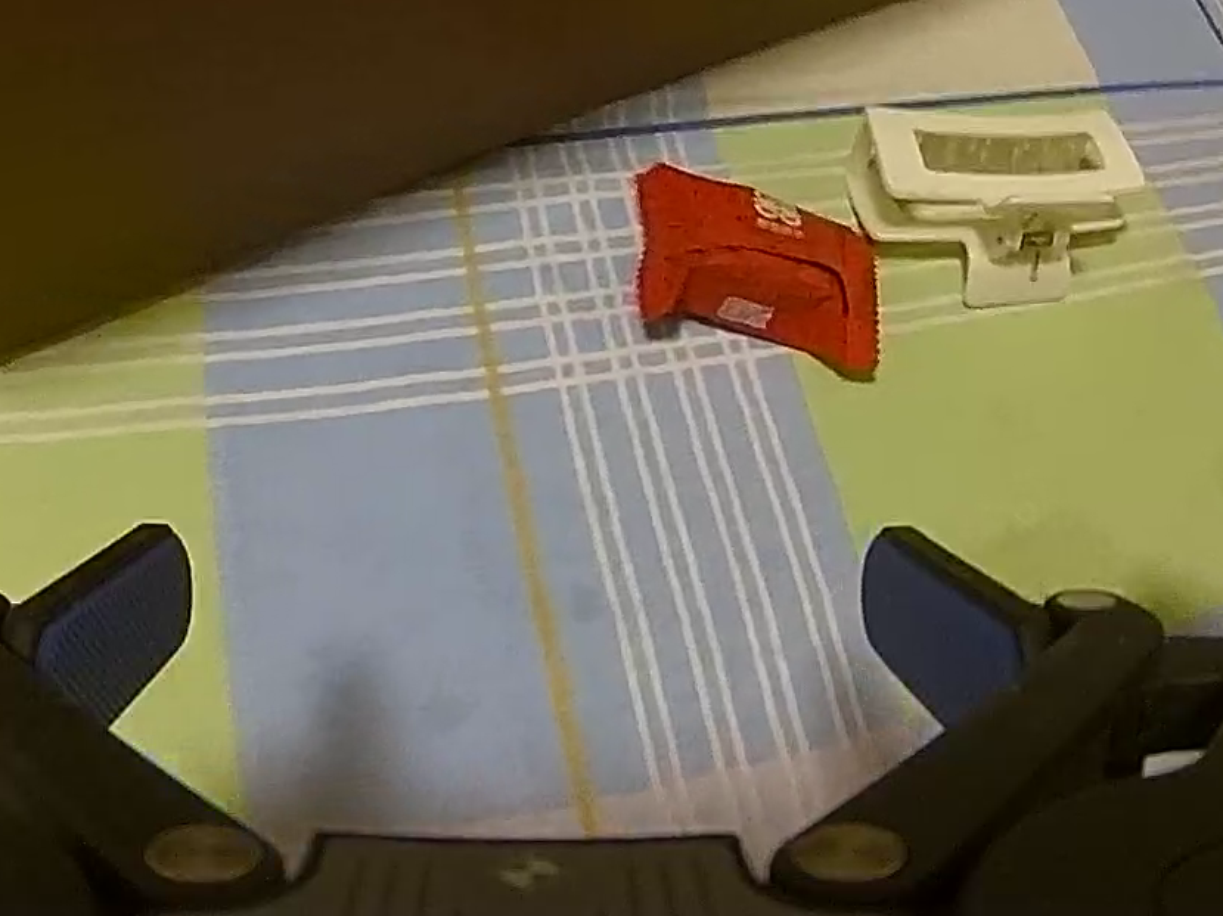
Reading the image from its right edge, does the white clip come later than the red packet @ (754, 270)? no
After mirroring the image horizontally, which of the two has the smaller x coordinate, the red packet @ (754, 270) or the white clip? the white clip
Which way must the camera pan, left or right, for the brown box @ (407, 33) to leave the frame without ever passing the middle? right
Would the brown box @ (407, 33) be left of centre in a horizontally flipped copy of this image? no
